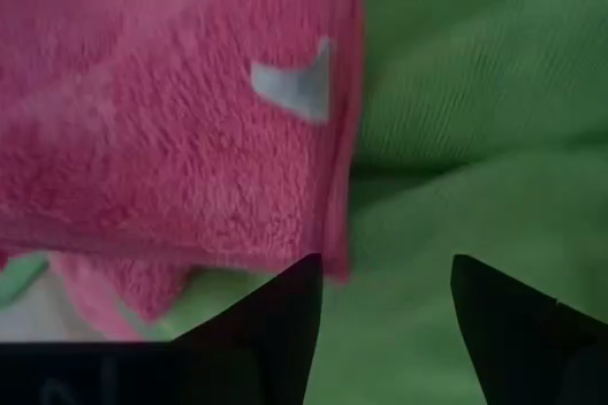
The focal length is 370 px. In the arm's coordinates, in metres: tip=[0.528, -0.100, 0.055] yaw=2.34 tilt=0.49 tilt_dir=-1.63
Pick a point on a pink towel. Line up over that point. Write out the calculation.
Pink towel: at (162, 127)
Where the gripper would land: (411, 265)
Gap right in the image ≈ -0.091 m
Gap up in the image ≈ 0.052 m
Image right, in the arm's axes = (cos(yaw), sin(yaw)) = (cos(2.34), sin(2.34)) = (-0.696, 0.718)
Image up, in the arm's axes = (-sin(yaw), cos(yaw)) = (-0.718, -0.696)
Move = gap right × image right + gap up × image up = -0.091 × (-0.696, 0.718) + 0.052 × (-0.718, -0.696) = (0.026, -0.102) m
Target = tip + move = (0.528, -0.100) + (0.026, -0.102) = (0.554, -0.202) m
Distance to move = √(0.026² + (-0.102)²) = 0.105 m
Lined up already (within 0.02 m)? 0.105 ≥ 0.02, so no
